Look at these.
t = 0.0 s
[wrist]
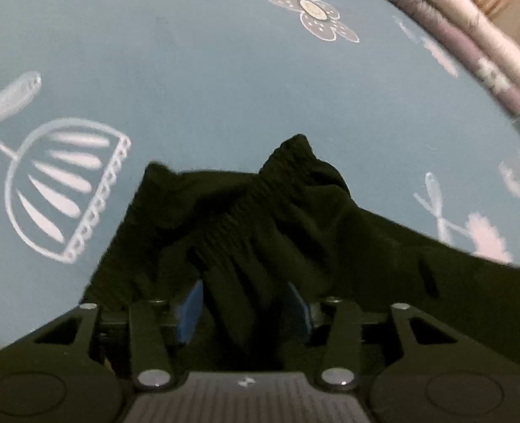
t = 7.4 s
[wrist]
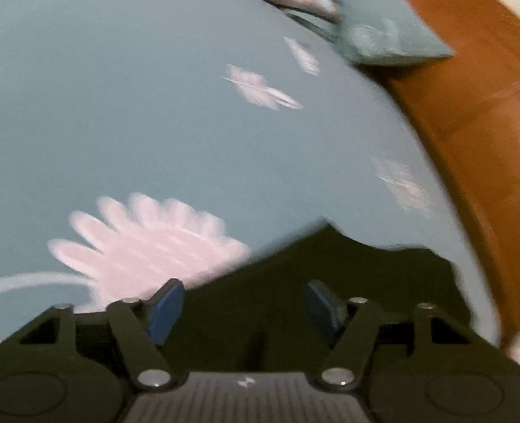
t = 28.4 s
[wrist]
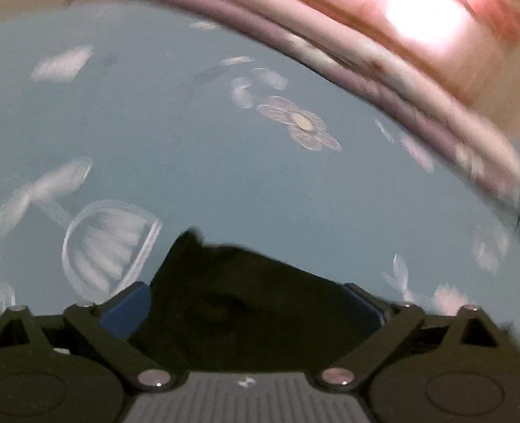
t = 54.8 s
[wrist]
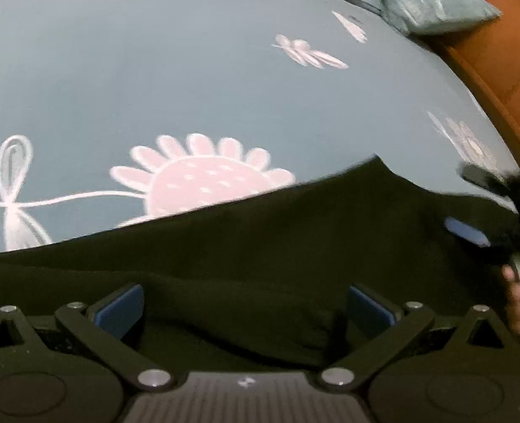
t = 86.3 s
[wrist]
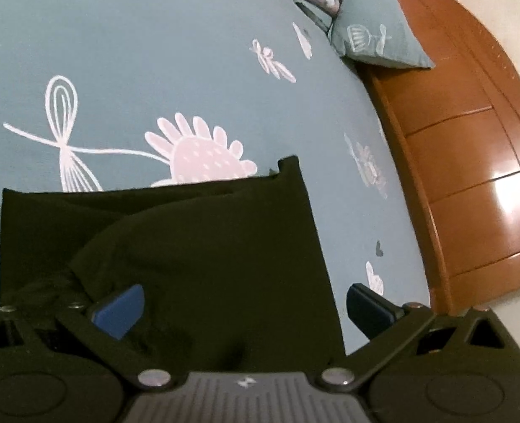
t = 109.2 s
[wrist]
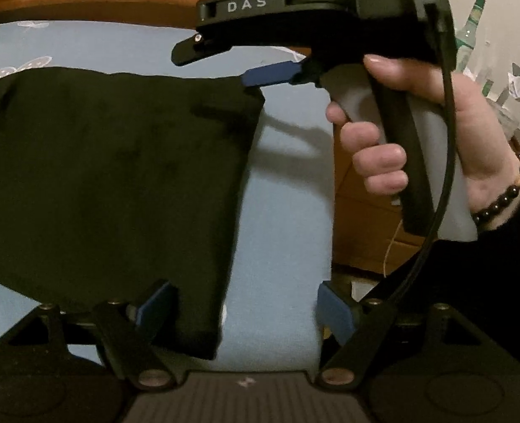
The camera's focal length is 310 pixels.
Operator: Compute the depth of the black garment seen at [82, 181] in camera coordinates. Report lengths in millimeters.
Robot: 169 mm
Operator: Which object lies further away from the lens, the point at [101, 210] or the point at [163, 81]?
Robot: the point at [163, 81]
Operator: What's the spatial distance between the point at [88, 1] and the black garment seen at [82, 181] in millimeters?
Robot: 598 mm
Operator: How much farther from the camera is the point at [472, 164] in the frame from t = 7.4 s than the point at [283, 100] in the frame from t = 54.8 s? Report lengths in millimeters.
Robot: 427 mm
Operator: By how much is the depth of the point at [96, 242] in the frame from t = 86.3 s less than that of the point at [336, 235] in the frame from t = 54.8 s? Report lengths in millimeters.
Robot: 79 mm
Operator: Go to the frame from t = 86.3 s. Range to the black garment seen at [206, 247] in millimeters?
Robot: 227 mm
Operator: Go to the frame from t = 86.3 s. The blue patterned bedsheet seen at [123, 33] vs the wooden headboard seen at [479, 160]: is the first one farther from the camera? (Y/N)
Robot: N
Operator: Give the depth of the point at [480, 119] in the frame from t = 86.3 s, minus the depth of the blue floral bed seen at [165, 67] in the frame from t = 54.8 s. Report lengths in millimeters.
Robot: 597 mm
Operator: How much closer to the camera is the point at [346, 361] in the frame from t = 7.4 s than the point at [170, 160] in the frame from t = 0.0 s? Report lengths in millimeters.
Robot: 145 mm
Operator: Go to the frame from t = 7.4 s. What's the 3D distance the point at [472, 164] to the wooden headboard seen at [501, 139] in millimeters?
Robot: 124 mm
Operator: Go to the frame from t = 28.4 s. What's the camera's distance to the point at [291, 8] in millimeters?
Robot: 921 mm
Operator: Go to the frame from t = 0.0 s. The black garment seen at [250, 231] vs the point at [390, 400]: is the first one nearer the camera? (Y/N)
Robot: N
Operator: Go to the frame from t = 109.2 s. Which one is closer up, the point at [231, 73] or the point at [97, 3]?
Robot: the point at [231, 73]
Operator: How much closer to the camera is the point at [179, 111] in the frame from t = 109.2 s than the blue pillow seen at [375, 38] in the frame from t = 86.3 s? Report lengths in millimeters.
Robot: 690 mm
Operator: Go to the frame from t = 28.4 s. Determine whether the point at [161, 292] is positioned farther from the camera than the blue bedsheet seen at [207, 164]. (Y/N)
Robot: N
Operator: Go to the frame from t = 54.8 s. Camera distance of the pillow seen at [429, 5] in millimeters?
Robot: 707 mm
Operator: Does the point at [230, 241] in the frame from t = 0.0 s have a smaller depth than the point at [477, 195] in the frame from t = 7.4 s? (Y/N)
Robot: Y
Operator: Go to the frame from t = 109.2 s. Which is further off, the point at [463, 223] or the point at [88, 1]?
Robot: the point at [88, 1]
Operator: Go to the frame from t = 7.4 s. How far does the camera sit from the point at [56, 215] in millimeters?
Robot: 163 mm
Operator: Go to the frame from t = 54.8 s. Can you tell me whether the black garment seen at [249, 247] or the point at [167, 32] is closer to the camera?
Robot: the black garment seen at [249, 247]
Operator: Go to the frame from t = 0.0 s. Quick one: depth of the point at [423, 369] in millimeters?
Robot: 60 mm
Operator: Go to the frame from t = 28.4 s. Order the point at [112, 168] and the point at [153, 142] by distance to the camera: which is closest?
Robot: the point at [112, 168]
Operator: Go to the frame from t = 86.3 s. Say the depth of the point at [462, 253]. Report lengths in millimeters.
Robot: 856 mm
